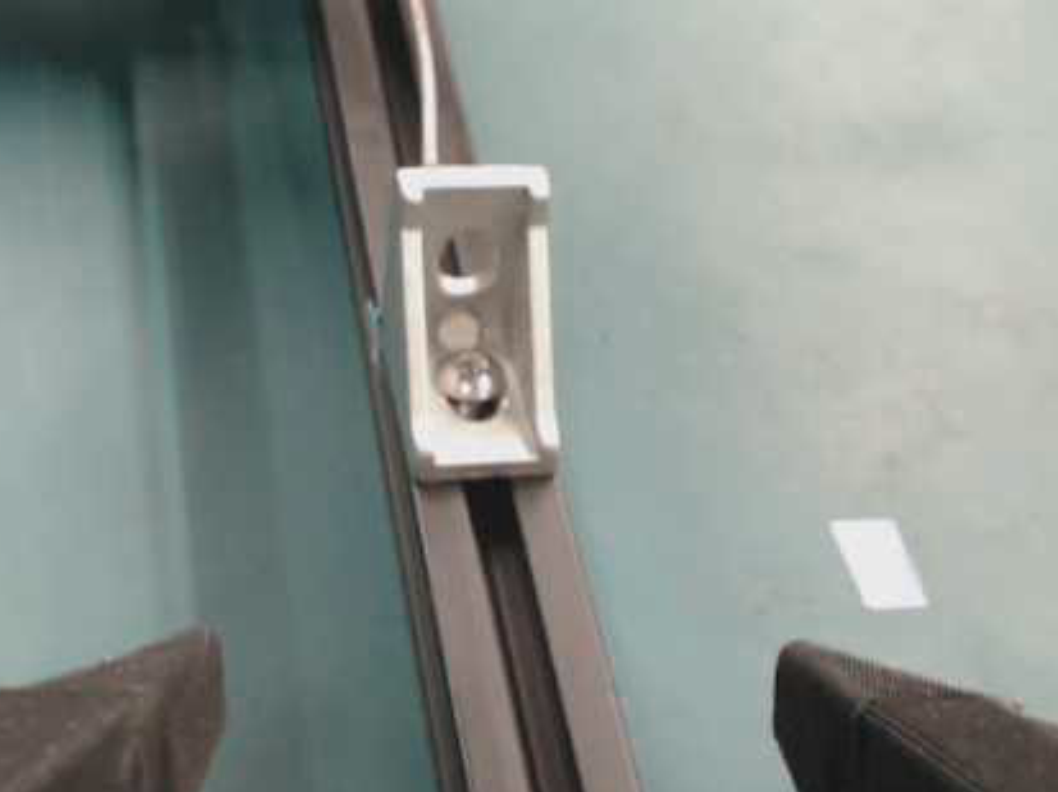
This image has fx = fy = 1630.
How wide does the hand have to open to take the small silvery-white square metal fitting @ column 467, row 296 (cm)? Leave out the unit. 2.1
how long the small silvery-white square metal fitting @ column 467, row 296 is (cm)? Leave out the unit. 3.8
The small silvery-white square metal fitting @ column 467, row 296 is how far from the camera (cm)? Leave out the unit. 21.2
